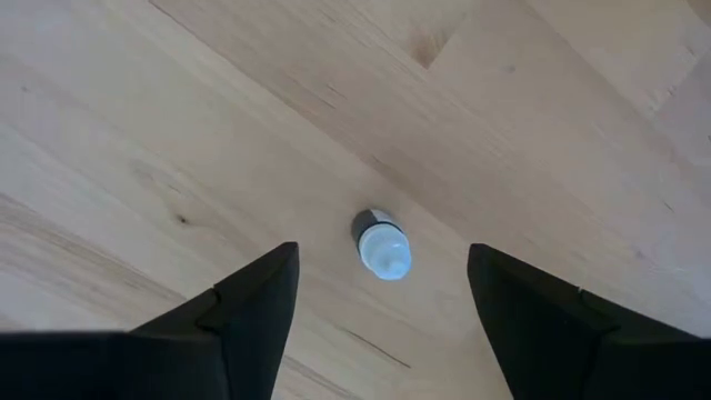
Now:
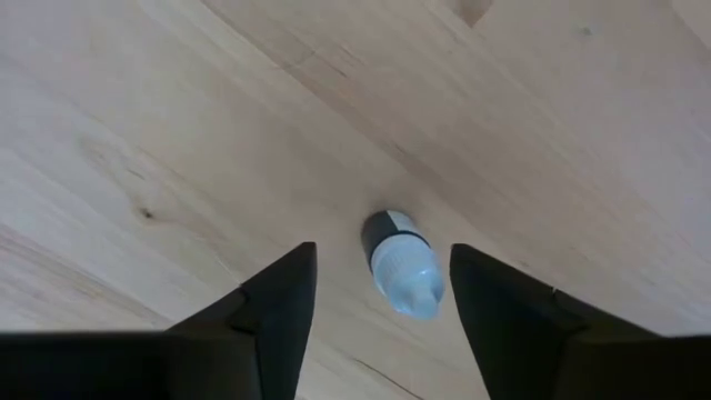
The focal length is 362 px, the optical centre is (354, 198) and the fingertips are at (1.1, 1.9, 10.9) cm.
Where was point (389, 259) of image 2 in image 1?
[371, 242]
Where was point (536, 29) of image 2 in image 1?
[474, 68]
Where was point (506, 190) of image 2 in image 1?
[463, 190]
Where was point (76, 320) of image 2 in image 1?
[123, 308]
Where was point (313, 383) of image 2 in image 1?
[312, 353]
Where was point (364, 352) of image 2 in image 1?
[355, 325]
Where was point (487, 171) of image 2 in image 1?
[447, 176]
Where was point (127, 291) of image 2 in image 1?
[165, 282]
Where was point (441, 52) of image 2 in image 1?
[404, 87]
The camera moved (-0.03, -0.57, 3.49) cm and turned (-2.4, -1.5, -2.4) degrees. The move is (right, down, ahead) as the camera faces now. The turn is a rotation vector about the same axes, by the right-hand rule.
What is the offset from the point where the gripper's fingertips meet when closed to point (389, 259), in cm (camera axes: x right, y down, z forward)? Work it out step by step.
In image 1: (371, 242)
Lens distortion: small
Without the rotation = (371, 242) rotated by (2.4, 1.5, 2.4) degrees = (379, 228)
Parallax in y = 228 − 259 = -31 px
Pixels from centre = 228 − 198 = 30 px
Depth = (focal length × move down − pixels from centre × move ahead) / parallax = (362 × (-0.57) − 30 × 3.49) / (-31) = (-206.34 − 104.7) / (-31) = -311.04 / (-31) = 10.0 cm
Right of the camera = (x − centre x) × depth / focal length = (389 − 354) × 10.0 / 362 = 1.0 cm
Down from the camera = (y − centre y) × depth / focal length = (259 − 198) × 10.0 / 362 = 1.7 cm
Offset = (right, down, depth) − fingertips = (1.0, 1.7, 10.0) − (1.1, 1.9, 10.9) = (-0.1, -0.2, -0.9) cm
Would the fingertips close on that exact spot? yes
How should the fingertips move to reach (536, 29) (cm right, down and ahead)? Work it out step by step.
In image 1: (474, 68)
Lens distortion: small
Without the rotation = (474, 68) rotated by (2.4, 1.5, 2.4) degrees = (492, 55)
Parallax in x = 492 − 536 = -44 px
Pixels from centre = 492 − 354 = 138 px
Depth = (focal length × move right − pixels from centre × move ahead) / parallax = (362 × (-0.03) − 138 × 3.49) / (-44) = (-10.86 − 481.62) / (-44) = -492.48 / (-44) = 11.2 cm
Right of the camera = (x − centre x) × depth / focal length = (536 − 354) × 11.2 / 362 = 5.6 cm
Down from the camera = (y − centre y) × depth / focal length = (29 − 198) × 11.2 / 362 = -5.2 cm
Offset = (right, down, depth) − fingertips = (5.6, -5.2, 11.2) − (1.1, 1.9, 10.9) = (4.5, -7.1, 0.3) cm
Would the fingertips close on that exact spot? no
